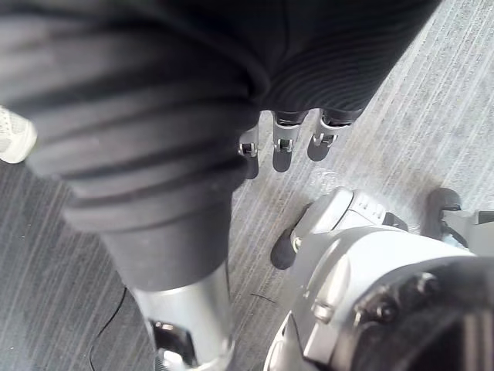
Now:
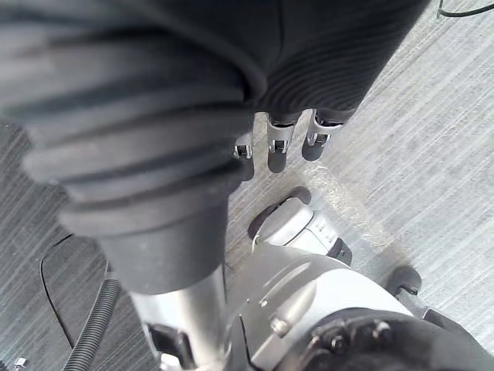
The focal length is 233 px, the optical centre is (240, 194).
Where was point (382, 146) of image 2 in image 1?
[377, 133]
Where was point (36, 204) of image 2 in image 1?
[69, 300]
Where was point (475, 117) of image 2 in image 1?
[454, 74]
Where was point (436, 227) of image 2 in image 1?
[463, 191]
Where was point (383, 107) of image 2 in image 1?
hidden
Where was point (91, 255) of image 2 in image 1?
[134, 334]
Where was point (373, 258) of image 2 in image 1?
hidden
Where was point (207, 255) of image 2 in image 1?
on the gripper
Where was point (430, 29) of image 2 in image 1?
hidden
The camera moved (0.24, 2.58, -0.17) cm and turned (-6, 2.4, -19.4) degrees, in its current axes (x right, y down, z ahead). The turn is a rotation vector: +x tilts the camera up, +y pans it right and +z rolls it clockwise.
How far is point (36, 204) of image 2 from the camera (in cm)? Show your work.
Match in image 1: (69, 300)
Lens distortion: small
Without the rotation = (69, 300) rotated by (6, -2.4, 19.4) degrees = (37, 212)
Disparity in y = 212 - 204 = 8 px, too small to triangulate
Depth by eye ≈ 76.0 cm
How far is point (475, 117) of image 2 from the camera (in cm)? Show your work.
Match in image 1: (454, 74)
Lens distortion: small
Without the rotation = (454, 74) rotated by (6, -2.4, 19.4) degrees = (477, 126)
Disparity in y = 126 - 117 = 9 px, too small to triangulate
Depth by eye ≈ 52.8 cm
